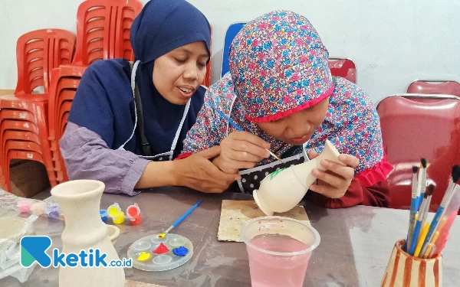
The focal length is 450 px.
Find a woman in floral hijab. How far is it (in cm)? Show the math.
Pixel: (292, 115)
Edge pixels: (229, 58), (387, 199)
Apparent size = √((387 - 229)² + (199 - 58)²) = 212 px
True size ≈ 48.0 cm
Depth = focal length × true size / apparent size = 450 × 48.0 / 212 = 101.9 cm
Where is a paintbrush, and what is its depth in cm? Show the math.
Pixel: (412, 210)
Edge pixels: (408, 252), (415, 166)
Apparent size = √((415 - 408)² + (252 - 166)²) = 86 px
True size ≈ 13.0 cm
Depth = focal length × true size / apparent size = 450 × 13.0 / 86 = 68.0 cm
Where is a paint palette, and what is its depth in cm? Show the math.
Pixel: (159, 258)
Edge pixels: (128, 256), (192, 248)
Apparent size = √((192 - 128)² + (256 - 248)²) = 64 px
True size ≈ 12.3 cm
Depth = focal length × true size / apparent size = 450 × 12.3 / 64 = 86.5 cm
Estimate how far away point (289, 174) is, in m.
0.946
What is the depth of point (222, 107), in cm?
120.7
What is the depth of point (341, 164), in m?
0.933
